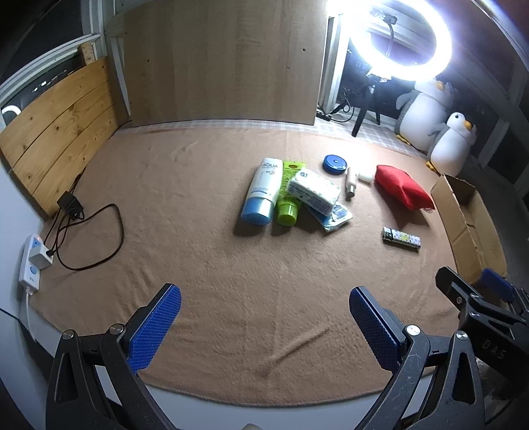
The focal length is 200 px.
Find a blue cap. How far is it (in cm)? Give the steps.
Location: (258, 211)
Opposite edges: (243, 207), (272, 214)
Apparent size = √((272 - 243)² + (214 - 207)²) = 30 px
Physical size ≈ 4.3 cm
Depth = focal length · physical size / apparent size = 200 · 4.3 / 30 = 28.7 cm
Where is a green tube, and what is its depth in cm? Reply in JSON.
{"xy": [289, 205], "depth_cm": 29.6}
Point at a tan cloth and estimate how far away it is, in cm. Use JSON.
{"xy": [265, 329], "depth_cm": 22.1}
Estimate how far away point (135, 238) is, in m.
0.28
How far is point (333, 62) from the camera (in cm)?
41.0
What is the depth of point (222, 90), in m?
0.43
